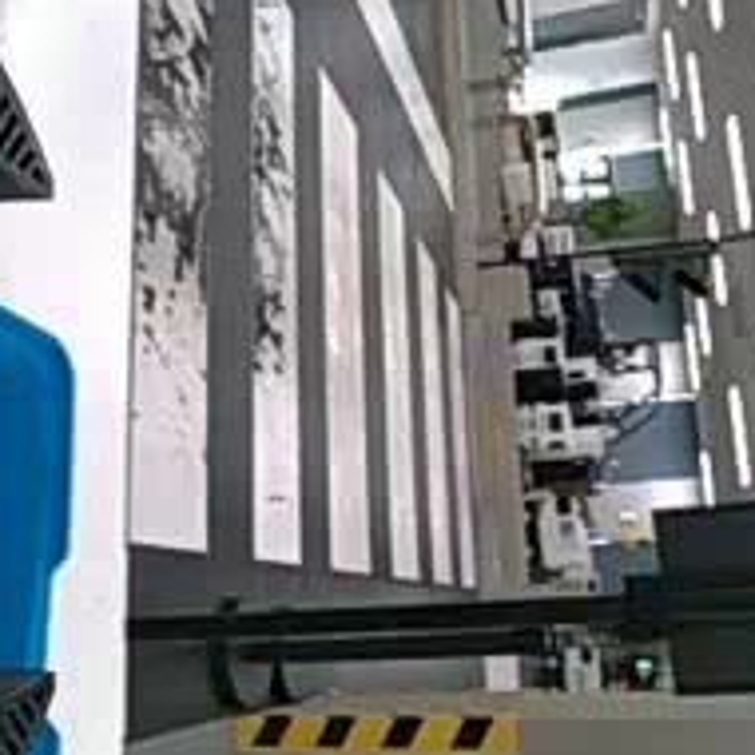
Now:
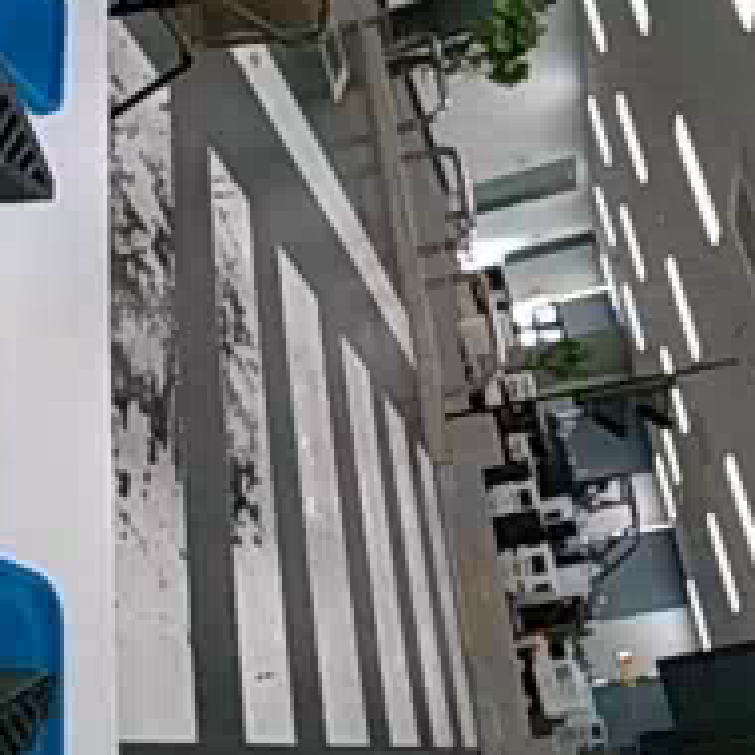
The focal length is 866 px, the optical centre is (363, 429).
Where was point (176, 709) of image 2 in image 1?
[188, 519]
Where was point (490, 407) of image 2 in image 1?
[525, 259]
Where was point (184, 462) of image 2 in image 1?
[210, 284]
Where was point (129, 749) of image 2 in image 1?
[139, 551]
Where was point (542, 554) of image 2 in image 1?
[560, 412]
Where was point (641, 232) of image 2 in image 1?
[707, 86]
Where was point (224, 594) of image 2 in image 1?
[242, 418]
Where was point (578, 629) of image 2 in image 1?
[586, 488]
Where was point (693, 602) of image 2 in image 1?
[704, 473]
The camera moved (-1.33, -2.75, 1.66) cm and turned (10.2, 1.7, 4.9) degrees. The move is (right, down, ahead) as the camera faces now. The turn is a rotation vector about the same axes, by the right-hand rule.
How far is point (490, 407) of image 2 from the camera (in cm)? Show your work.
Match in image 1: (525, 259)
Lens distortion: small
Corrected for the turn = (525, 259) rotated by (-10.2, -1.7, -4.9) degrees = (487, 404)
Disparity in x = 487 - 490 = -3 px, too small to triangulate
Estimated depth ~ 740.6 cm
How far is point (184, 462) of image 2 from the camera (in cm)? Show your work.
Match in image 1: (210, 284)
Lens distortion: small
Corrected for the turn = (210, 284) rotated by (-10.2, -1.7, -4.9) degrees = (180, 453)
Disparity in y = 453 - 462 = -9 px, too small to triangulate
Estimated depth ~ 259.1 cm
